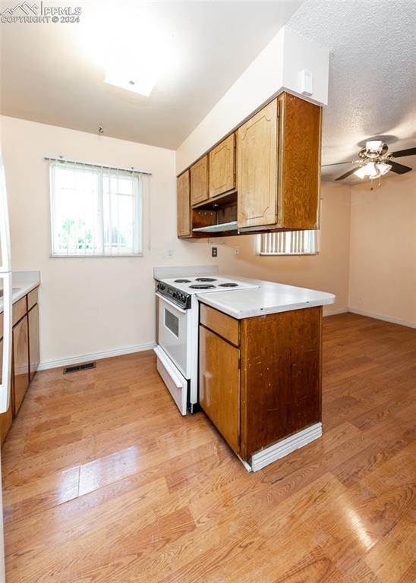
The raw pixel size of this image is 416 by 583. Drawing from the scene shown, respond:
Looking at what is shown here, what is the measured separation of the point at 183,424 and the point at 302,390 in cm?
88

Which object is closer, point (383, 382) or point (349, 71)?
point (349, 71)

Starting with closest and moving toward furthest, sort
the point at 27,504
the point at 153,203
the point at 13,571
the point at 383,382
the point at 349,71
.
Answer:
the point at 13,571
the point at 27,504
the point at 349,71
the point at 383,382
the point at 153,203

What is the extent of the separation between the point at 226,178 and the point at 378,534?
7.36 feet

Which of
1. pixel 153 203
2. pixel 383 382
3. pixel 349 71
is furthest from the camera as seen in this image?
pixel 153 203

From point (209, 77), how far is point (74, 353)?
9.18 ft

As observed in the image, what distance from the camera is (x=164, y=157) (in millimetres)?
2969

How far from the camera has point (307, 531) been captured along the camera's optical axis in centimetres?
112

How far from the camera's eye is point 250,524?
1148 mm

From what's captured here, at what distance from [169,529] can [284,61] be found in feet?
7.98

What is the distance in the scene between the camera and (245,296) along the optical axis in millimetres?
1677

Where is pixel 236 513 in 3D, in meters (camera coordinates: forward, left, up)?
(1.20, -0.14, -1.06)

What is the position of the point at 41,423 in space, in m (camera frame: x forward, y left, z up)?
(1.80, 1.19, -0.94)

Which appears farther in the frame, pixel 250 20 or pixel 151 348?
pixel 151 348

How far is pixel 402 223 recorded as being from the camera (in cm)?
406

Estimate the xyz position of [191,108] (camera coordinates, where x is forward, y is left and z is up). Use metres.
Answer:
(2.15, 0.14, 1.57)

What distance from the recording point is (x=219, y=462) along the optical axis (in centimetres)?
148

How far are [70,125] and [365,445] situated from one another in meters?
3.60

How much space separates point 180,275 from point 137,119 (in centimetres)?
162

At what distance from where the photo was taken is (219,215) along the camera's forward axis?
9.68ft

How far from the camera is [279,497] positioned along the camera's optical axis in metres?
1.28

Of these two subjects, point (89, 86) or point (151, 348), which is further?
point (151, 348)

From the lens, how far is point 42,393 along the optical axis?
85.0 inches
